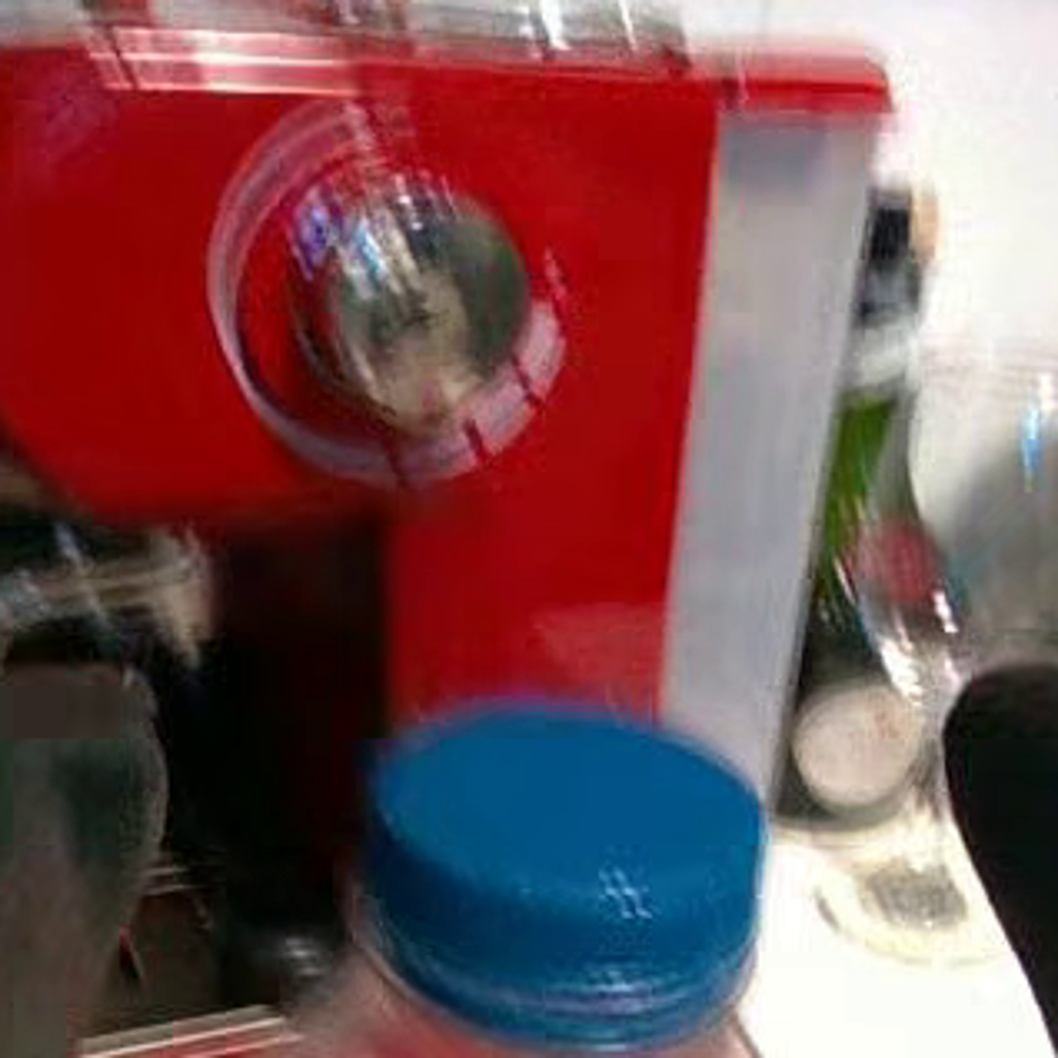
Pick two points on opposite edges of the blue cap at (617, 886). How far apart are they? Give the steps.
True span ≈ 3.2 cm
Opposite edges: (364, 858), (758, 902)
Span in pixels = √((758 - 364)² + (902 - 858)²) = 396 px
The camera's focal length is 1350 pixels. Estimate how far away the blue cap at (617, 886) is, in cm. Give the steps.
Depth = focal length × true span / span in pixels = 1350 × 3.2 / 396 = 10.9 cm
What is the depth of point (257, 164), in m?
0.253
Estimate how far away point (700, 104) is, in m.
0.286
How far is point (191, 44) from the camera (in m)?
0.249
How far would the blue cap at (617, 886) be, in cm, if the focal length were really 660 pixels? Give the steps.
Depth = focal length × true span / span in pixels = 660 × 3.2 / 396 = 5.3 cm
